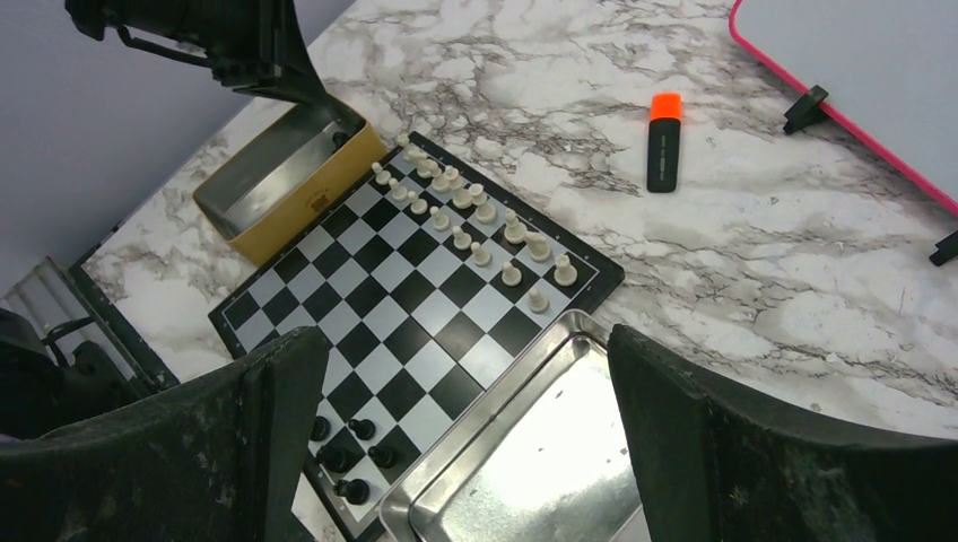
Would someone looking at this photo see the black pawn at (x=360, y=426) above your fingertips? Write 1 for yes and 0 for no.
0.
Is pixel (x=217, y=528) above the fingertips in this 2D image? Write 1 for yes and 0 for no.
0.
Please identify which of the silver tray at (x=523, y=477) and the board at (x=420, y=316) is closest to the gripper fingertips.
The silver tray.
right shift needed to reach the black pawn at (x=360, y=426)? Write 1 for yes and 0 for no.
0
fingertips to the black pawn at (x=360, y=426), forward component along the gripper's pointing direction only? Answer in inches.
2.7 in.
